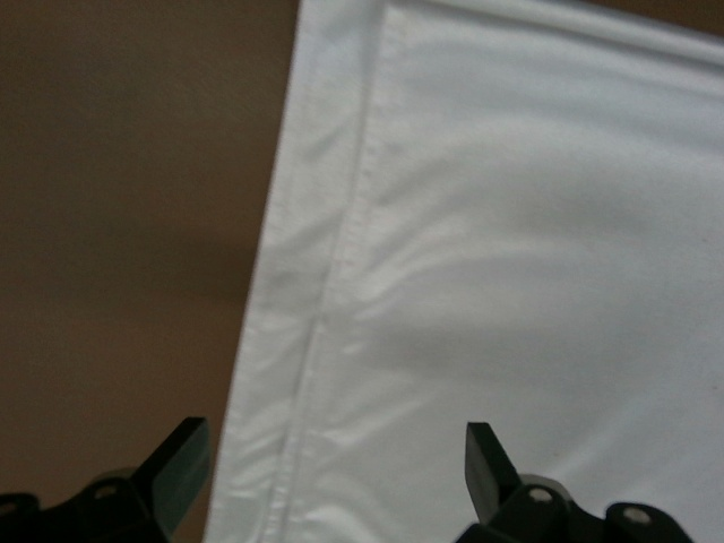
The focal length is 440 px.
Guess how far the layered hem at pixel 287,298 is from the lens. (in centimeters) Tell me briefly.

Around 25.8cm.

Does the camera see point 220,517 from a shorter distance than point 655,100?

no

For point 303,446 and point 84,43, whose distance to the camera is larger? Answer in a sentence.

Point 303,446, it's more distant.

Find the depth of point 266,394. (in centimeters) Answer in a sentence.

Its depth is about 27.7cm.

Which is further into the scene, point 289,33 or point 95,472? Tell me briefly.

Point 95,472.

